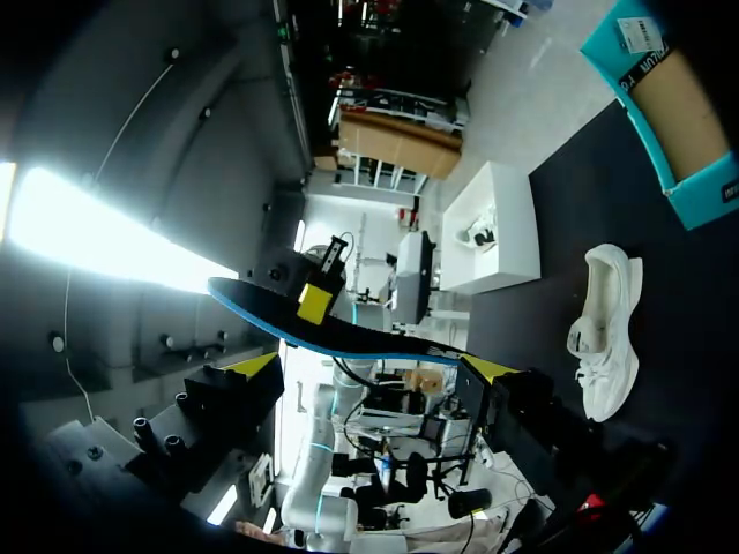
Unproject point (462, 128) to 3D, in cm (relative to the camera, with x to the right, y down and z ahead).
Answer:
(129.2, -204.8, 288.1)

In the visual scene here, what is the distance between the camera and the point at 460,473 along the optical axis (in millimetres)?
1595

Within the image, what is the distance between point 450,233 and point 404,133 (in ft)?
9.18

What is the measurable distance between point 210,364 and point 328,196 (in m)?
4.07

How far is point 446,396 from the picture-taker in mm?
2236

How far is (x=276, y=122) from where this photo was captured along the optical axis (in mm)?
3325

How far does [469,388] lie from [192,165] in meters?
3.38

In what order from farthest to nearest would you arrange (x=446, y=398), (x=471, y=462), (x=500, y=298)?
(x=446, y=398), (x=471, y=462), (x=500, y=298)

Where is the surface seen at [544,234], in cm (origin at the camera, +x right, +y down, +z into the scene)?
(43.3, -9.4, 49.7)

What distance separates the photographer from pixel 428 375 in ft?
9.10

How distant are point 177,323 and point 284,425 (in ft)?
10.58

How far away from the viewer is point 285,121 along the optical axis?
335.7 centimetres

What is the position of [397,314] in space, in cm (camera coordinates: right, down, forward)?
(24.7, 40.0, 229.0)

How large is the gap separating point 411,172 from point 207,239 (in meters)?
4.04

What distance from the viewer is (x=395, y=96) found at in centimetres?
278.2

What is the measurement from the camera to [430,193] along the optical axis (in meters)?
4.41

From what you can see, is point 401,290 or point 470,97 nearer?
point 401,290

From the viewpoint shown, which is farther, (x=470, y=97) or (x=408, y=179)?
(x=408, y=179)

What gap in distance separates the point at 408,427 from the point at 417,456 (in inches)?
14.60

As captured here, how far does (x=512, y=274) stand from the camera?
49.1 centimetres

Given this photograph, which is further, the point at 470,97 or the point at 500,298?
the point at 470,97

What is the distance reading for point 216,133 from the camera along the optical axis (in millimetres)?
2455

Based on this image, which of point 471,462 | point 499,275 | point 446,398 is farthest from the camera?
point 446,398
